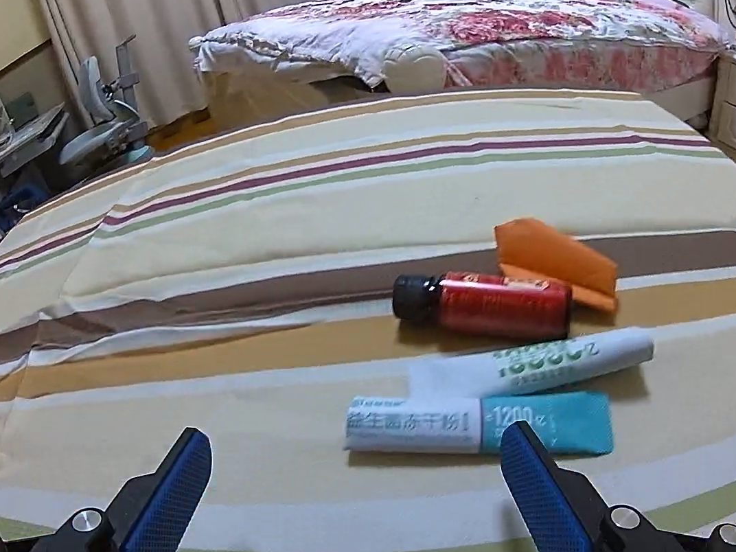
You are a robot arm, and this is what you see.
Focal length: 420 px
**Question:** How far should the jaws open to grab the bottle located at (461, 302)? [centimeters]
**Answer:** 2.2 centimeters

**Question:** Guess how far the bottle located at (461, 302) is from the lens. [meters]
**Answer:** 0.156 meters

